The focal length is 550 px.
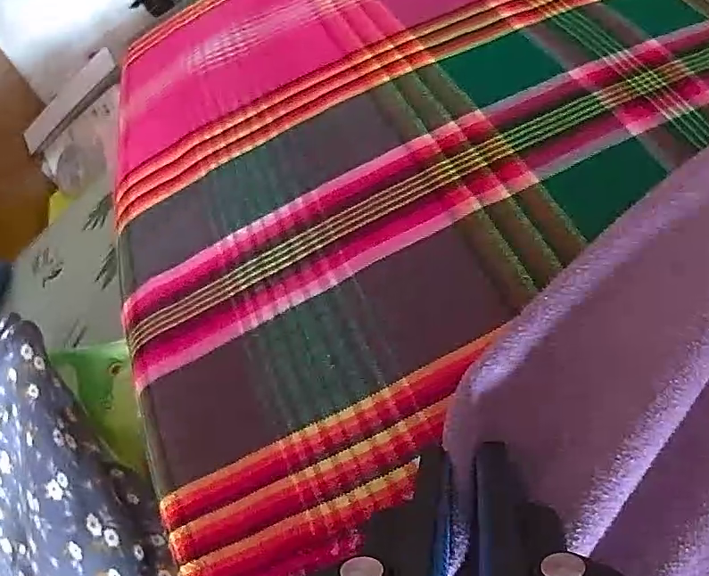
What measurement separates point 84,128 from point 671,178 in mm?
1045

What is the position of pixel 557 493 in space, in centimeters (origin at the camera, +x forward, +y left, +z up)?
(10.6, -4.2, -4.4)

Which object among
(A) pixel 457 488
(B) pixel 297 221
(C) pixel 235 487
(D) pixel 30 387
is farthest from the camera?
(D) pixel 30 387

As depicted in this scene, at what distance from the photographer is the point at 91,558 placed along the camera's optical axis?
0.660 feet

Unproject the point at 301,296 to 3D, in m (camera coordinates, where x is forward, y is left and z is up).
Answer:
(0.170, 0.016, -0.003)

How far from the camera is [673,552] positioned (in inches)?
3.79

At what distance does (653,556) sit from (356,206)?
0.135m

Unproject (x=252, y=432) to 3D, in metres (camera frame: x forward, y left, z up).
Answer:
(0.153, 0.030, -0.040)

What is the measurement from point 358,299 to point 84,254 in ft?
1.133

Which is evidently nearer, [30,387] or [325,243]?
[325,243]

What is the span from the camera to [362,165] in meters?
0.189

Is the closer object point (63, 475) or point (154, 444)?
point (154, 444)

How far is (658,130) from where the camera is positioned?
6.28 inches

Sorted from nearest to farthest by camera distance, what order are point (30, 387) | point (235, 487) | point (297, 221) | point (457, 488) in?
point (457, 488) → point (235, 487) → point (297, 221) → point (30, 387)

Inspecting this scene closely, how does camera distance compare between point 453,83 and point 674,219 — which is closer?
point 674,219

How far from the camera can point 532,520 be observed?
0.285ft

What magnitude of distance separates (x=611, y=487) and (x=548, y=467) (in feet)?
0.048

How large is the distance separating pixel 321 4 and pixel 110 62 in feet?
2.744

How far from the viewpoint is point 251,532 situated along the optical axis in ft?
0.456

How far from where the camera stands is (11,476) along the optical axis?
0.805 feet

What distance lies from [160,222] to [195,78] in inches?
3.53

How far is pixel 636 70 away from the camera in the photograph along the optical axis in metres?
0.175

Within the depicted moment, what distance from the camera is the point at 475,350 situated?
5.65 inches
